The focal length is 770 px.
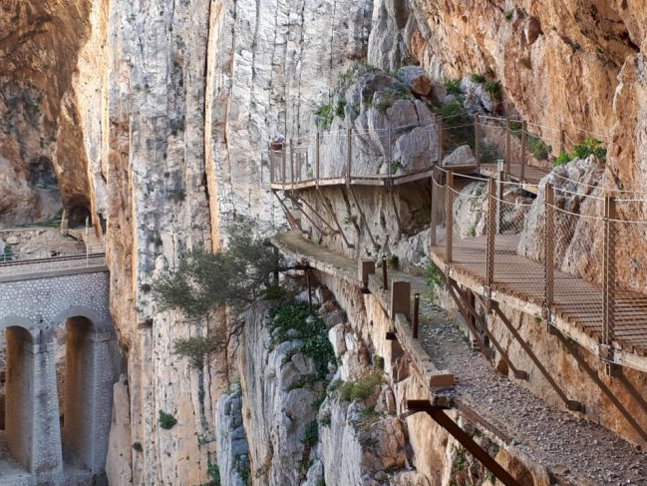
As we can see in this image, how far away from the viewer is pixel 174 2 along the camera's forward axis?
25974mm

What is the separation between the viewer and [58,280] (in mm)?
27916

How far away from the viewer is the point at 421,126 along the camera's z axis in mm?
13251

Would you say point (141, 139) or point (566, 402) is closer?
point (566, 402)

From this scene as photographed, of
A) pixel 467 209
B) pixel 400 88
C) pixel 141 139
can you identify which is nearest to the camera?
pixel 467 209

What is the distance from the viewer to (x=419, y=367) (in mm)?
8249

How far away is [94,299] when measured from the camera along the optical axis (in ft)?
94.9

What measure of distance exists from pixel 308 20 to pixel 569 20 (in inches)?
554

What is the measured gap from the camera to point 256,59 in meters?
22.8

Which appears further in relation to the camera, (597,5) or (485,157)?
(485,157)

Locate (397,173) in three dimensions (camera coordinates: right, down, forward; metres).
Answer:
(1.27, -1.19, 13.05)

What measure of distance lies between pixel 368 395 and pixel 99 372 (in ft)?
62.6

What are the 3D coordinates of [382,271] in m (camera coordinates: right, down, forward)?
(1.01, 0.50, 13.10)

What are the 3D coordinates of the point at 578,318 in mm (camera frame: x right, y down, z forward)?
(1685, 501, 4947)

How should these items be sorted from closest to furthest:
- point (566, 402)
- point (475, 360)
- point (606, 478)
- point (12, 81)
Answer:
point (606, 478) < point (566, 402) < point (475, 360) < point (12, 81)

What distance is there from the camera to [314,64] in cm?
2270

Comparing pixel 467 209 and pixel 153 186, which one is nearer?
pixel 467 209

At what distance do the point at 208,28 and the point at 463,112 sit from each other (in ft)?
46.7

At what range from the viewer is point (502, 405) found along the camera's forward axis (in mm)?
7193

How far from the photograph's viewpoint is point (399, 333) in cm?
970

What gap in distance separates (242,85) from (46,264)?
11.2 m

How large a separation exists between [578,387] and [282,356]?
954 cm

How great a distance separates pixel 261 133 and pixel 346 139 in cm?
848
